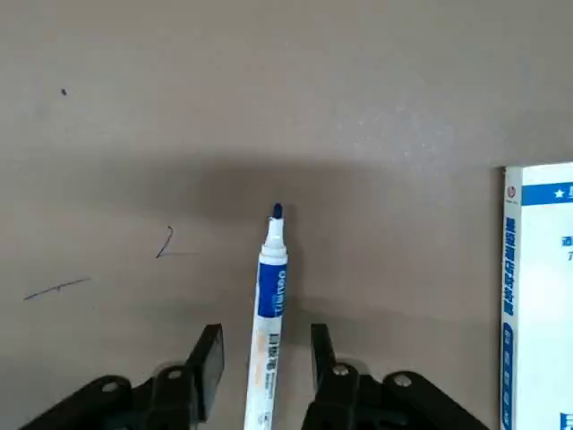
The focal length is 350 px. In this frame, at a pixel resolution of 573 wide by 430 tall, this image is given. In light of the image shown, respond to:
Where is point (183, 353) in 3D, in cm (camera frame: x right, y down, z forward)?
(-6.1, 8.0, 20.1)

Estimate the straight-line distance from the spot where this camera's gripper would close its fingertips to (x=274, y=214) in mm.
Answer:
61

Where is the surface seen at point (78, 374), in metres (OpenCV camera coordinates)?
(-0.128, 0.097, 0.211)

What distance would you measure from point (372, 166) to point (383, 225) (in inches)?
1.22

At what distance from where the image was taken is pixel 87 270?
0.656ft

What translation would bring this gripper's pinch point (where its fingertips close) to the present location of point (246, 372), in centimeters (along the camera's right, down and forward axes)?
(-1.5, 3.5, 4.3)

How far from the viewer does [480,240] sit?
0.174m

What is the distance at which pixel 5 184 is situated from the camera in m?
0.198

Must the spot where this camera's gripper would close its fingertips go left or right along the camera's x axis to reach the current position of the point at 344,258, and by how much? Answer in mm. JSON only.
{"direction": "right", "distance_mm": 38}

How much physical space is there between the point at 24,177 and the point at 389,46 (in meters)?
0.210

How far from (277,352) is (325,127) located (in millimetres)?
118

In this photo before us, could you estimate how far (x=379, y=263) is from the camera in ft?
0.596

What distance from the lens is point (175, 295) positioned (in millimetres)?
196

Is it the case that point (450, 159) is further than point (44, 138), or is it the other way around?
point (44, 138)

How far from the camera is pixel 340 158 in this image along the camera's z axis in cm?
17.6

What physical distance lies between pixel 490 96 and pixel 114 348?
245 millimetres

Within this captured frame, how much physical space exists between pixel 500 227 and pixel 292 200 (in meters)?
0.106

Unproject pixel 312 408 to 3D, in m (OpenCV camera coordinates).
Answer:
(0.006, 0.046, 0.082)

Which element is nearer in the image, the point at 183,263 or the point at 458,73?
the point at 458,73

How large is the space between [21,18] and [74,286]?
14.8cm

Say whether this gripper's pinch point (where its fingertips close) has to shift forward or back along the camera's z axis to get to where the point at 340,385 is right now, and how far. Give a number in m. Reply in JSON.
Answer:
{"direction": "back", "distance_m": 0.057}

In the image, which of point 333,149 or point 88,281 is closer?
point 333,149

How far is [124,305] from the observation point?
0.201 m

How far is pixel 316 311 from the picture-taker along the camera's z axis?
0.189 m

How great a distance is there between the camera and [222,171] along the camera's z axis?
18.3 cm
